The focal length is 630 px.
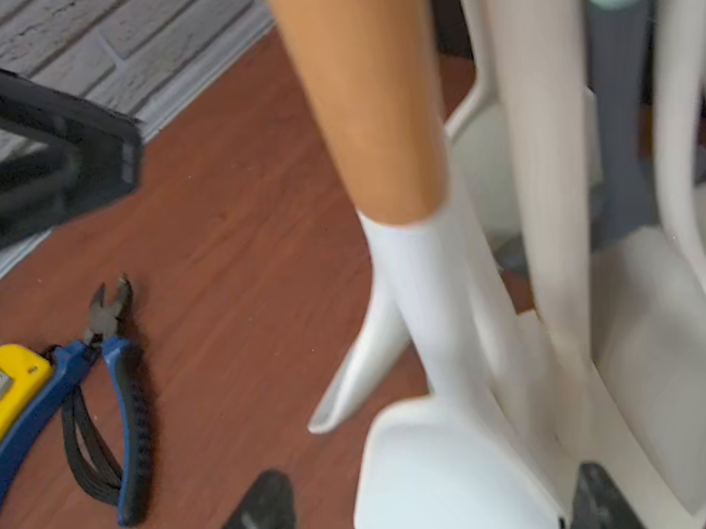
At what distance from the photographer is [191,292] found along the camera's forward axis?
0.478 m

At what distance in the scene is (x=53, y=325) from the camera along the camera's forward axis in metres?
0.501

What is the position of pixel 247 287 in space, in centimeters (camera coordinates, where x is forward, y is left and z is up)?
(46.5, 7.0, -1.1)

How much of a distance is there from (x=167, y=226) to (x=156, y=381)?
11.4 centimetres

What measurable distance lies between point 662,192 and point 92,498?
14.86 inches

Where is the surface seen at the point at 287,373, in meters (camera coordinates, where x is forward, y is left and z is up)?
(0.427, 0.038, -0.060)

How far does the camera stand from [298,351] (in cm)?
43.0

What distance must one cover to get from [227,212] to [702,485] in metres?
0.371

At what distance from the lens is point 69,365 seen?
0.462m

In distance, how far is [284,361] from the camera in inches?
16.95

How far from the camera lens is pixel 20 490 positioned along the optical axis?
45.1 cm

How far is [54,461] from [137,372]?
66 mm

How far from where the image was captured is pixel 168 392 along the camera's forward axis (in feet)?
1.467

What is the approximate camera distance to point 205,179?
1.709ft

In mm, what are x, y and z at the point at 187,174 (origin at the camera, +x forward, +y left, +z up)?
(529, 130, 72)

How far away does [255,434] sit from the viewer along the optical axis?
0.416 meters
